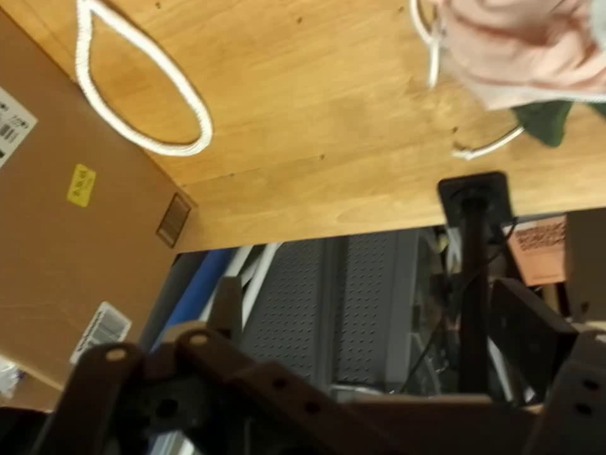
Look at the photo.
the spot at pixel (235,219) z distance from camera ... 71.2 cm
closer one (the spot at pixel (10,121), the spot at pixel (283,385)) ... the spot at pixel (283,385)
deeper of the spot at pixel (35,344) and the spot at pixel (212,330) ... the spot at pixel (35,344)
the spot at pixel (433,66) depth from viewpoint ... 44.3 cm
